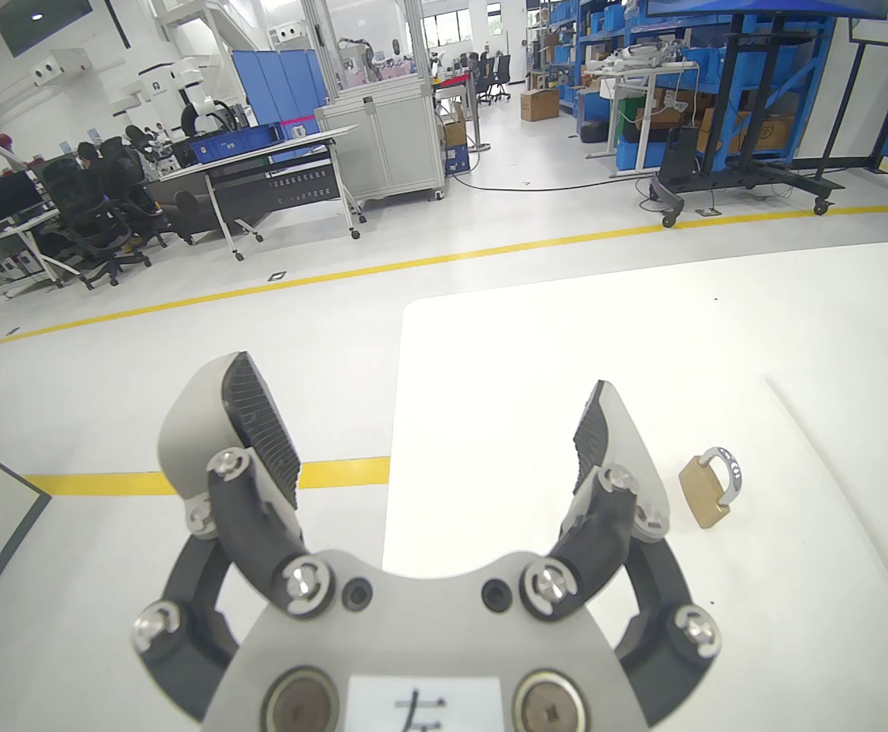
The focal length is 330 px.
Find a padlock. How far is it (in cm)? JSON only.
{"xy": [707, 488], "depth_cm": 23.4}
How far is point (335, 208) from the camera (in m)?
3.486
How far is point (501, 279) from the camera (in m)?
1.994
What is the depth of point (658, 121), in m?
2.668
